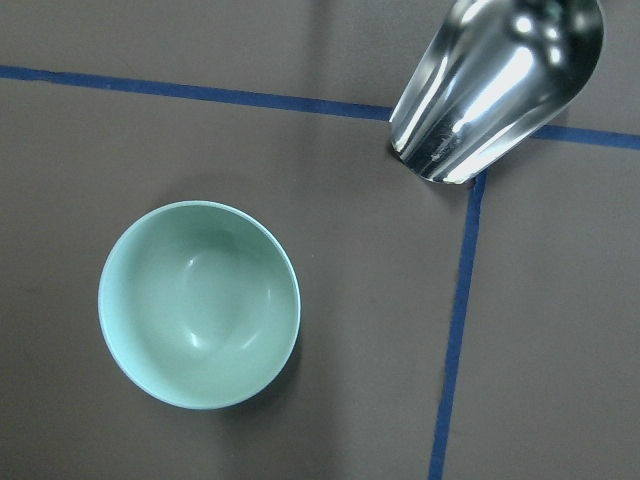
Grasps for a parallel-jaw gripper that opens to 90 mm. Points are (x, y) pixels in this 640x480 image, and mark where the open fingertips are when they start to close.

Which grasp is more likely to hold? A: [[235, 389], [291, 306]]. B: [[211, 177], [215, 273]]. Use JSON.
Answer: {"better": "B", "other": "too_narrow"}

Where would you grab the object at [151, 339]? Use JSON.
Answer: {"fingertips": [[204, 305], [282, 395]]}

